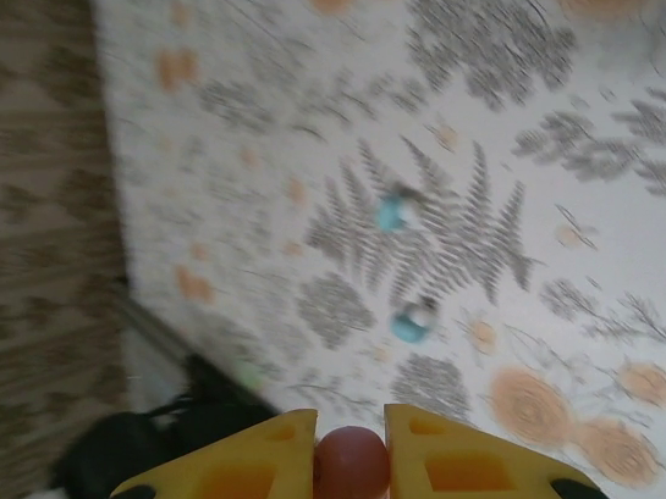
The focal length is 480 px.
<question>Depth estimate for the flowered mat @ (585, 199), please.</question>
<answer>Around 19.0 centimetres.</answer>
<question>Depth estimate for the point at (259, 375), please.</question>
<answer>Around 41.9 centimetres.</answer>
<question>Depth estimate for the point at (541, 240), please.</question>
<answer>Around 20.7 centimetres.</answer>
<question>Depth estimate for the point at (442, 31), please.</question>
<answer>Around 21.9 centimetres.</answer>
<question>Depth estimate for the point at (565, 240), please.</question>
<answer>Around 20.0 centimetres.</answer>
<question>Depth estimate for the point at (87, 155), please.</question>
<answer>Around 60.0 centimetres.</answer>
